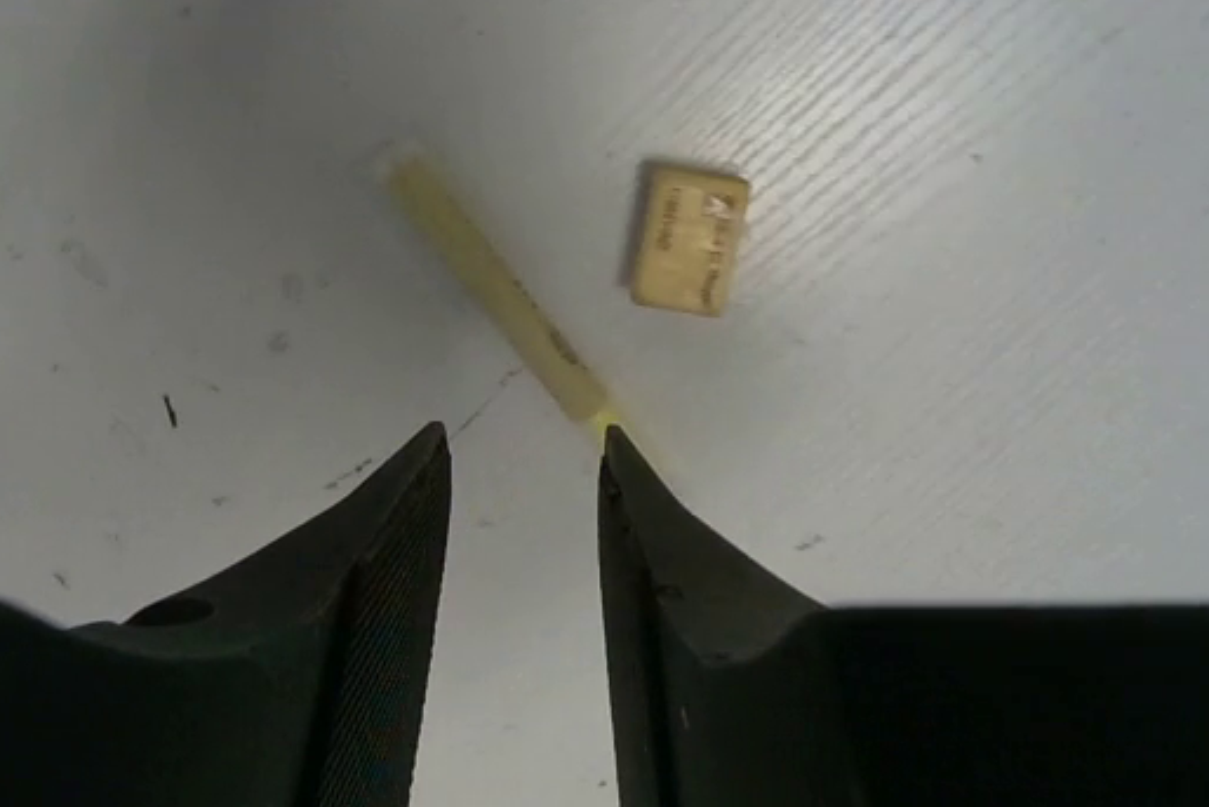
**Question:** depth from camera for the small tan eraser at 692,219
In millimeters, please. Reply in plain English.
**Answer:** The small tan eraser at 692,219 sits 212 millimeters from the camera.

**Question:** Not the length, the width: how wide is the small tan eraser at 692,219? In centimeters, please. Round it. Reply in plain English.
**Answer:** Measured across, the small tan eraser at 692,219 comes to 2 centimeters.

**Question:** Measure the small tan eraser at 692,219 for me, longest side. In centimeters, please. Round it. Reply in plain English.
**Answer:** The overall length of the small tan eraser at 692,219 works out to 3 centimeters.

